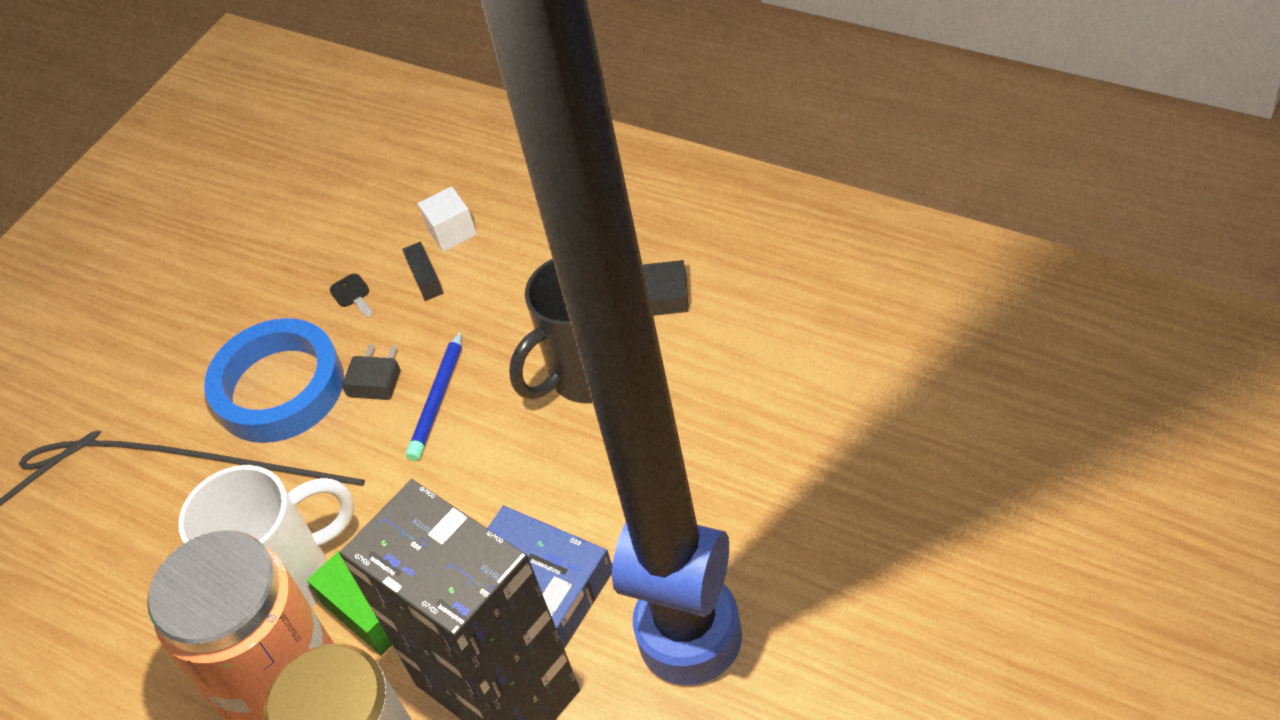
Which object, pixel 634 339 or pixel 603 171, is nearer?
pixel 603 171

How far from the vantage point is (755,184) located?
1.246m

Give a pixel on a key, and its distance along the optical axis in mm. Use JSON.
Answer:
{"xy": [351, 293], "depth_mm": 1231}

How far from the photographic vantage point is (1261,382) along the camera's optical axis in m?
1.054

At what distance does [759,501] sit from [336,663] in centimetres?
31.9

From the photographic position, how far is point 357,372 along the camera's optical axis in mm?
1157

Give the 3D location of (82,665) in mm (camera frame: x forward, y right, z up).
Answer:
(1051, -390, -214)

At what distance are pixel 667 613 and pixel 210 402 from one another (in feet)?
1.415

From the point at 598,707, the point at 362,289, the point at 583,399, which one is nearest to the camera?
the point at 598,707

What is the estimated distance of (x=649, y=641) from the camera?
0.959 meters

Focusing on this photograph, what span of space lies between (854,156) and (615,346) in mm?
1525

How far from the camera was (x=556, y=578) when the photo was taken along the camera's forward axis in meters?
1.004

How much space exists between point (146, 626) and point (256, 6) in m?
1.786

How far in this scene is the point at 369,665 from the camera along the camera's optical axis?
2.926 ft

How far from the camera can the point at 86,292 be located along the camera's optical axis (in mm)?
1282

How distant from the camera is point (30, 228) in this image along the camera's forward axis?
1.343 metres

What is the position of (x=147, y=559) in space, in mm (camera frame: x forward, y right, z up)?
(1099, -360, -146)
